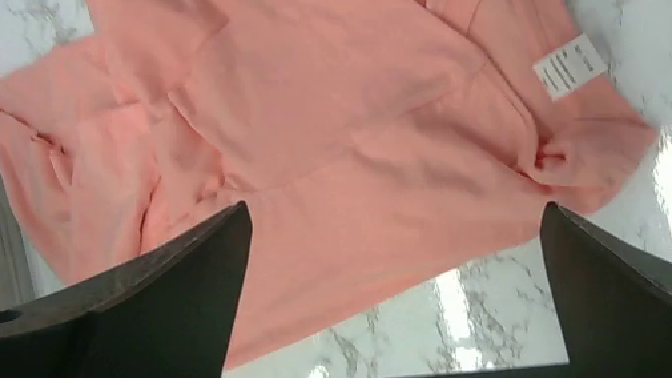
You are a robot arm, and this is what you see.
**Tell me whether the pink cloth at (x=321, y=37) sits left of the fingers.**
Yes

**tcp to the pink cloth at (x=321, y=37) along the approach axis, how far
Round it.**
9 inches more.

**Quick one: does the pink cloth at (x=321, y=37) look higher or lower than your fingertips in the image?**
In the image, the pink cloth at (x=321, y=37) appears higher than the fingertips.

